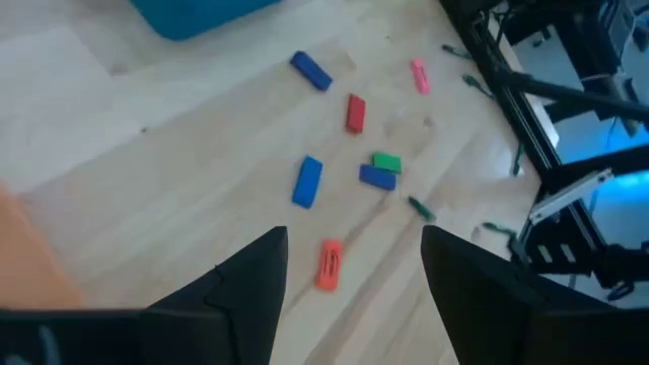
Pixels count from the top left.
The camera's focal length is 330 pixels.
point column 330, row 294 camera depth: 0.32m
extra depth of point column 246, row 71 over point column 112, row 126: 0.08m
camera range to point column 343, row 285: 0.33m
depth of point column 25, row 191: 0.21m
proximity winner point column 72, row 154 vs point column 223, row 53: point column 72, row 154
